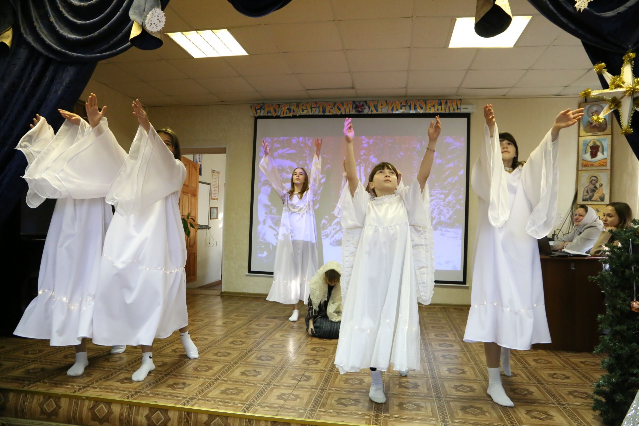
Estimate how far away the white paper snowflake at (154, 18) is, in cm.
255.9
